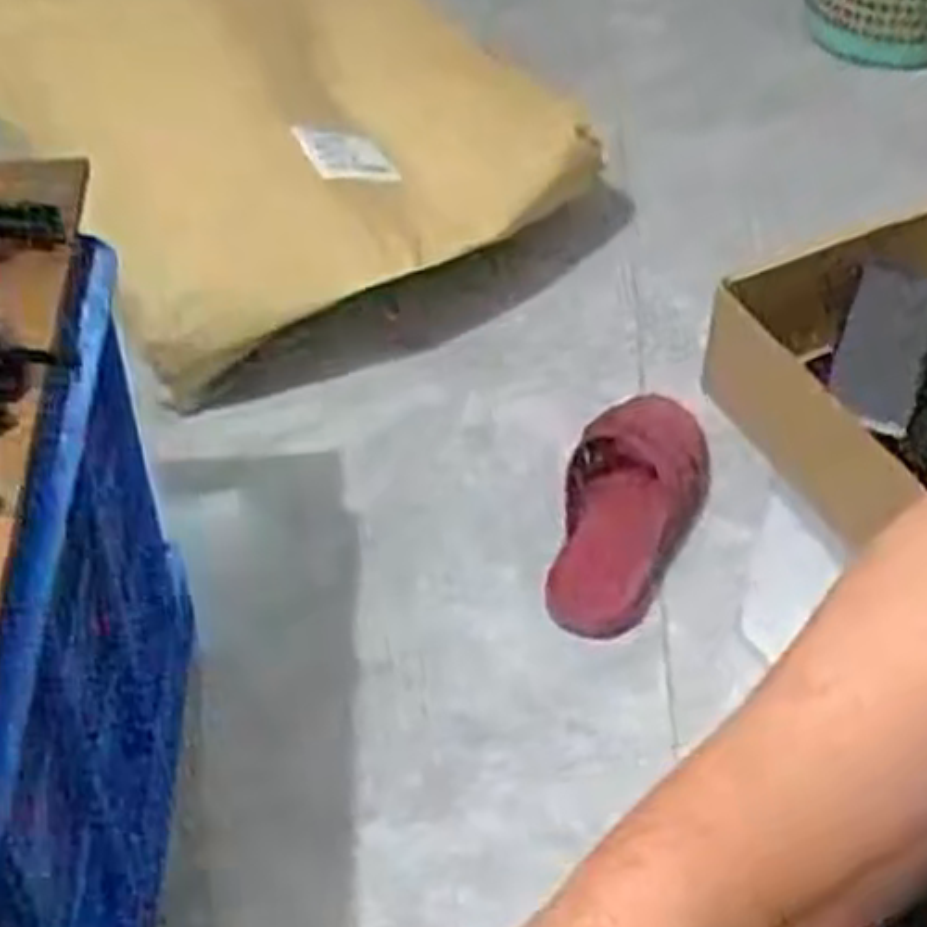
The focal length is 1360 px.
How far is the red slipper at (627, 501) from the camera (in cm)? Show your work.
Opposite edges: (677, 400), (562, 628)
Real span parallel to the image plane ≈ 18.5 cm
Span in pixels = √((677 − 562)² + (628 − 400)²) = 255 px
Distance = focal length × real span ÷ span in pixels = 1360 × 18.5 ÷ 255 = 98.7 cm
